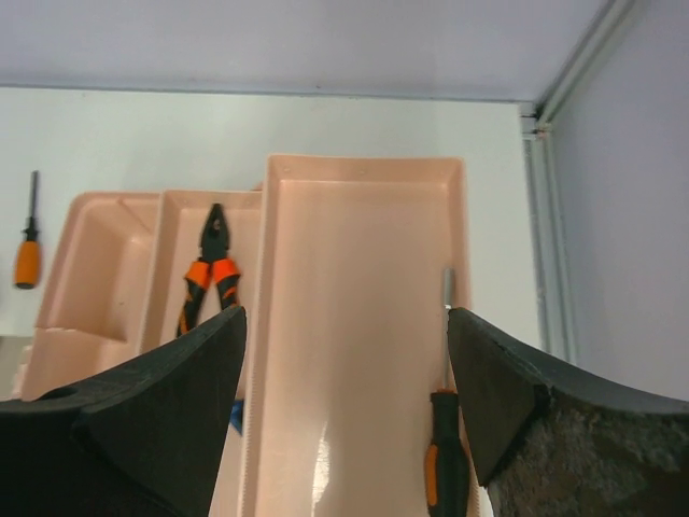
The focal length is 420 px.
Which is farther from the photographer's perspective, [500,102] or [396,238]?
[500,102]

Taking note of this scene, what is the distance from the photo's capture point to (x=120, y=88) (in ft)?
2.199

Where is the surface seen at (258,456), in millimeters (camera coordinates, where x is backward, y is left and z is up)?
(-310, 66, -142)

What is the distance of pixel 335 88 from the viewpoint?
2.158 feet

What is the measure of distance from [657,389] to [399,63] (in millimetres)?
514

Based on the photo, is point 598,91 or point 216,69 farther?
point 216,69

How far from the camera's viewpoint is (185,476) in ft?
0.311

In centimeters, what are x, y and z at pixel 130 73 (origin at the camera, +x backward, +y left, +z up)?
(-64.4, 33.6, 29.3)

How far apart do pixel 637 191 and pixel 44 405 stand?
1.844ft

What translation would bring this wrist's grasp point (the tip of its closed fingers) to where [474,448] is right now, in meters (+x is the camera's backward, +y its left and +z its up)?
(0.030, -0.036, -0.034)

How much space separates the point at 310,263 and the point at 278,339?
7.1 cm

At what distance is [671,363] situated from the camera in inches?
16.29

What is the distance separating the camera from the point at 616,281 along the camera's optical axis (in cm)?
50.2

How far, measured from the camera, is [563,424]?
0.227ft

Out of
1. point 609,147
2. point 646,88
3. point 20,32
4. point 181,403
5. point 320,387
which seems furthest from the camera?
point 20,32

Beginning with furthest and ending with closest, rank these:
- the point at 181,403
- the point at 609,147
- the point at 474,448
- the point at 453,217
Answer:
1. the point at 609,147
2. the point at 453,217
3. the point at 474,448
4. the point at 181,403

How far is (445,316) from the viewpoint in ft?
1.170

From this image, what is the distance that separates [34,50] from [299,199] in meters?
0.537

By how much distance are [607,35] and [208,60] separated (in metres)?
0.537

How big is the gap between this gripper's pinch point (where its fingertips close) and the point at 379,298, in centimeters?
21.3

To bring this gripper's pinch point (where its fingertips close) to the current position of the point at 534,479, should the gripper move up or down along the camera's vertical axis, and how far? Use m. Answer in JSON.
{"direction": "down", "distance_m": 0.023}

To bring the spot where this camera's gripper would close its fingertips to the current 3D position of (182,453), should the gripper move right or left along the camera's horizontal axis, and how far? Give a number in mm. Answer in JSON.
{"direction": "left", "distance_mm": 36}

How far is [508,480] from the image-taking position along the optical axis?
93mm

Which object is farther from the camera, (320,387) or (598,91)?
(598,91)

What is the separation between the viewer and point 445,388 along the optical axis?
0.334m

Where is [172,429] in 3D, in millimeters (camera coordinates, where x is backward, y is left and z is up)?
(-88, 37, -35)

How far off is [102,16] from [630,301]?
2.453 feet
